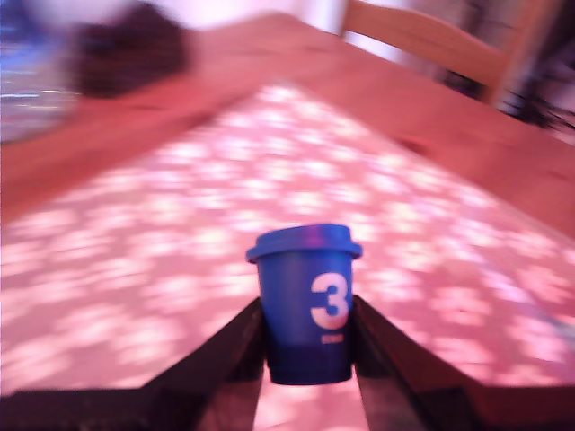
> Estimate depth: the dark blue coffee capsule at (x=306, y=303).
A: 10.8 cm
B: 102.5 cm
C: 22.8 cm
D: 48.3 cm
A
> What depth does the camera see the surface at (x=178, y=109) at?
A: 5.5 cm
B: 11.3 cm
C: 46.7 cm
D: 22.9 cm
C
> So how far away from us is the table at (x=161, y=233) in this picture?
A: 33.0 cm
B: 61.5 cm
A
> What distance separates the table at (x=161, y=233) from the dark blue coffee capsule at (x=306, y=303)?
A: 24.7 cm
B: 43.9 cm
A
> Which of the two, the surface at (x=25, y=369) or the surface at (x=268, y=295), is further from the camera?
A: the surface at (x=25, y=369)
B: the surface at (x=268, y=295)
A
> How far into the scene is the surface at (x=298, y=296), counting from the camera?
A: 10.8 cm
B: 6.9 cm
A
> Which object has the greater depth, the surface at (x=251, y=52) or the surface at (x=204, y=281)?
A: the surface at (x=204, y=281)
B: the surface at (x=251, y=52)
B
